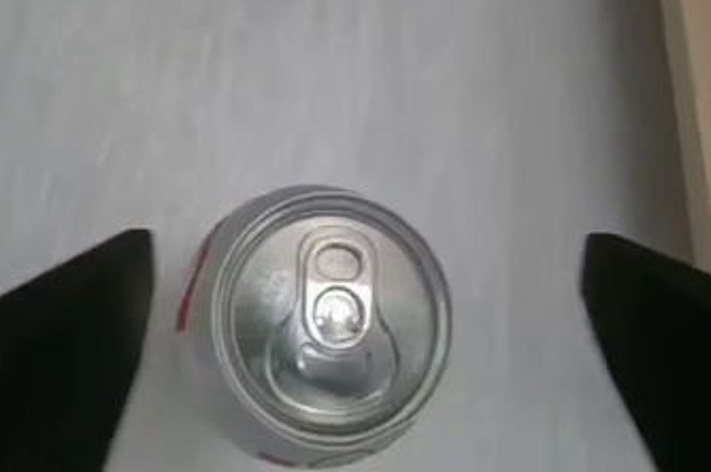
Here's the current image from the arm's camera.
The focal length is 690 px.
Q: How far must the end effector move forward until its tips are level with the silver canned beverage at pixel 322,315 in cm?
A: ~3.0 centimetres.
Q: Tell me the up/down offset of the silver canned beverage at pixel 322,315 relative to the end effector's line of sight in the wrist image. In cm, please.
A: 3.1 centimetres down.
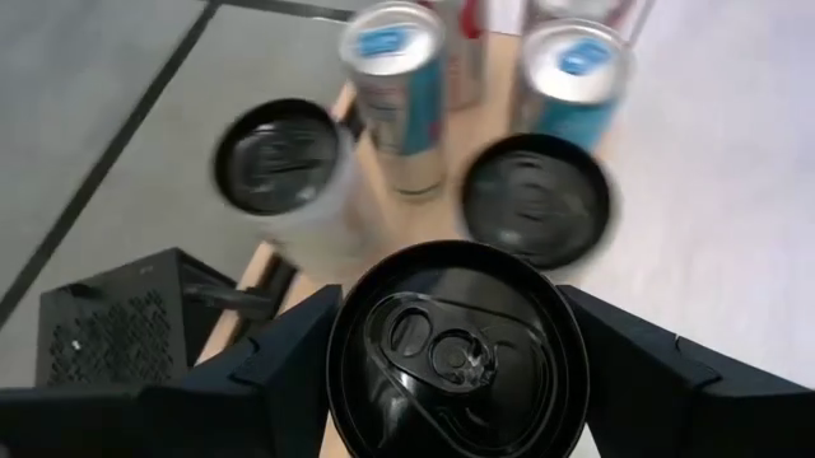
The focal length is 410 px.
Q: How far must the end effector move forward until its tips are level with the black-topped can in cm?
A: ~4.7 centimetres.
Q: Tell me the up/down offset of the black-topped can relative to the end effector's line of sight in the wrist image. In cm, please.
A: 1.5 centimetres up.
